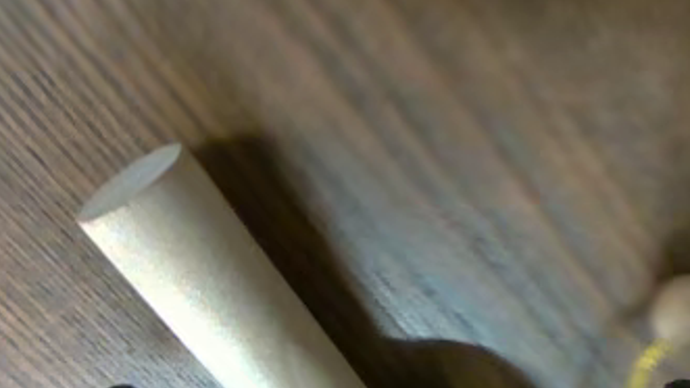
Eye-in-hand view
How far is the point at column 657, row 217 located from the wooden peg located at column 240, row 324?
0.060 metres
Does the point at column 559, row 257 fall at a range of less than 0.05 metres from the camera? Yes or no?
no
Let me check the distance from the point at column 211, row 155 to the point at column 497, row 207.
0.040 metres
Guess how far the point at column 38, row 180 is from the lens.
0.097 metres
Tell me how far into the scene the point at column 497, row 207 sits, measured from the camera.
0.095 metres
The point at column 38, row 180 from the point at column 559, row 257, distance?
0.075 metres
what depth is the point at column 144, row 253 at
0.079 metres
